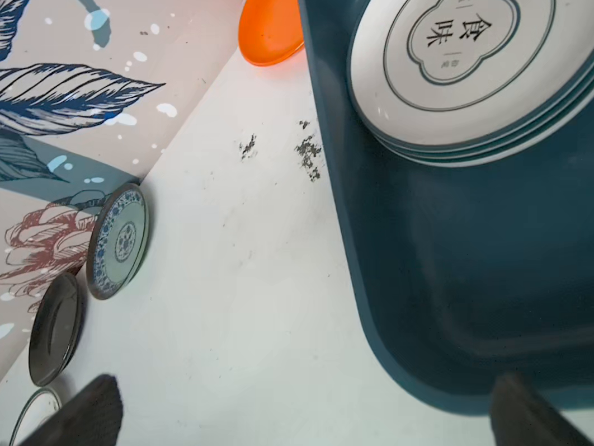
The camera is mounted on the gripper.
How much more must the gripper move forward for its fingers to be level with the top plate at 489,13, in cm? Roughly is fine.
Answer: 21 centimeters
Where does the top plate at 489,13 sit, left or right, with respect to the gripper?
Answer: right
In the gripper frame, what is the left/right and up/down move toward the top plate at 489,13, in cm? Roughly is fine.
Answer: right 13 centimeters, up 7 centimeters
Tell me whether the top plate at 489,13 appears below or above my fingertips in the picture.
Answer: above
